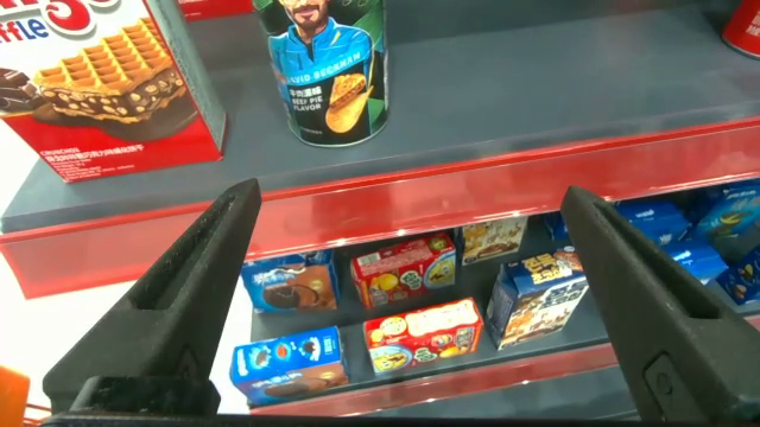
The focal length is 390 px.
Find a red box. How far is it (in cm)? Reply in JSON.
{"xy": [418, 337], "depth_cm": 46.5}
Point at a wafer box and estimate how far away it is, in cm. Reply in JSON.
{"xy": [112, 107], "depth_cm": 19.3}
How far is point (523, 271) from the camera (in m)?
0.436
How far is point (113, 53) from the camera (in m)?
0.174
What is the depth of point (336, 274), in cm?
59.7
